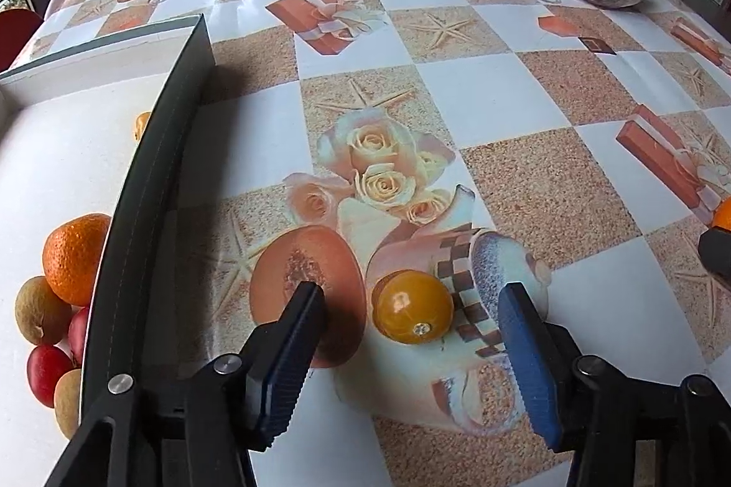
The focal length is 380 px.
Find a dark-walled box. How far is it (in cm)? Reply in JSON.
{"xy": [160, 153], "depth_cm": 13.3}
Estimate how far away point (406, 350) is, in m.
0.116
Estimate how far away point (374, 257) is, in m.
0.135
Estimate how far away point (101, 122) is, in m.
0.164
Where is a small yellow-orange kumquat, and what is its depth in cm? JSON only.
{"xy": [412, 305], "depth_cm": 10.9}
